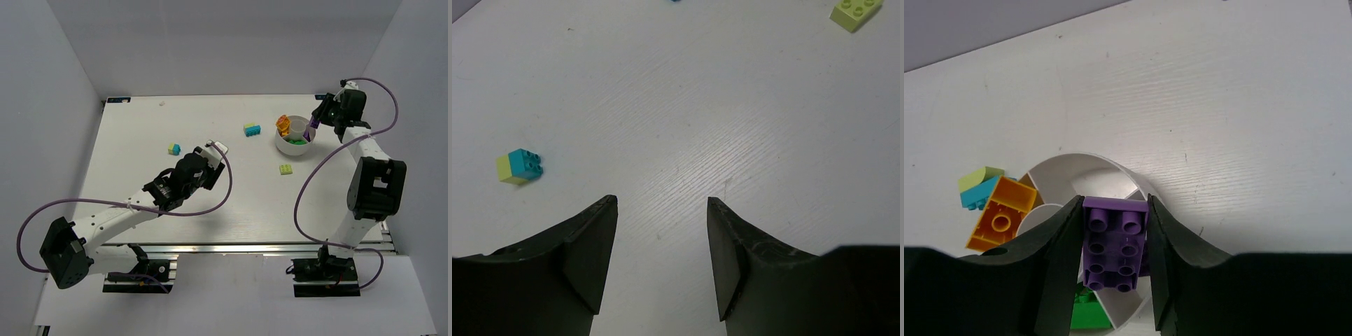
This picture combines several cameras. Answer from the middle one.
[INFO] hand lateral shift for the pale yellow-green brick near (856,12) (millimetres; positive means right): 206
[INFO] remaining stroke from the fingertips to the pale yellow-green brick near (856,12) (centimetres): 24.2
